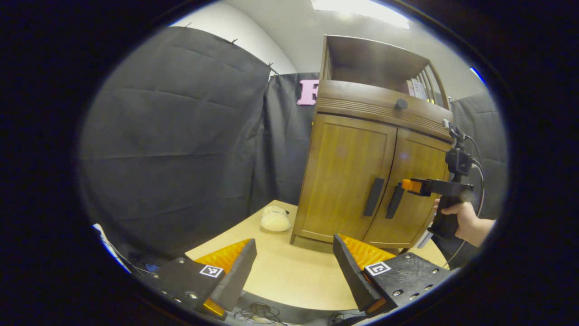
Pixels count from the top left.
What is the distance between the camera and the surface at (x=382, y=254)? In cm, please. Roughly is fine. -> It's 8 cm away.
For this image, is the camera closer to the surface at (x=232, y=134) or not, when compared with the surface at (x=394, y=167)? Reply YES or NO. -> NO
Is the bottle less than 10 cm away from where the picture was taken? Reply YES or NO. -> I can't tell, because I don't see any bottle.
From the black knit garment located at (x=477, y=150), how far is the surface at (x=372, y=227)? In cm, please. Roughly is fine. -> I don't see the black knit garment anywhere in the frame.
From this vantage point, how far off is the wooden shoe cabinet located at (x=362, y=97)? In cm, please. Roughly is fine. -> Maybe 37 cm.
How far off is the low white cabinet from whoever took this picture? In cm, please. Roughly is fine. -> I can't find the low white cabinet in this picture.
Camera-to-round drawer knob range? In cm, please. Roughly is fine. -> Depth: 30 cm.
